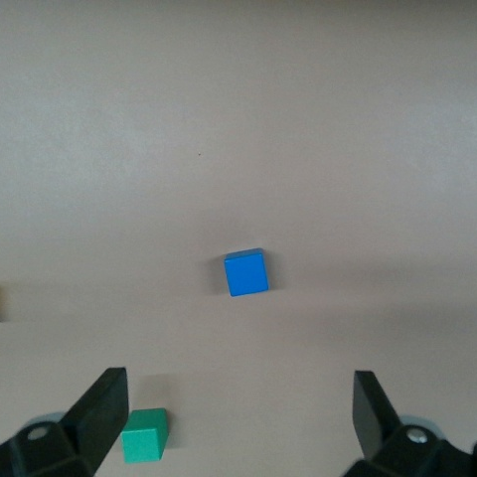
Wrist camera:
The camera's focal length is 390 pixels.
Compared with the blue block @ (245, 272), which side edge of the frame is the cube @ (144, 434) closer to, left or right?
left

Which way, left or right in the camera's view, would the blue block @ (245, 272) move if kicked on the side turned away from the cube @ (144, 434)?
left

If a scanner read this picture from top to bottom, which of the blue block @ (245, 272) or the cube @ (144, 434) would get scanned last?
the cube

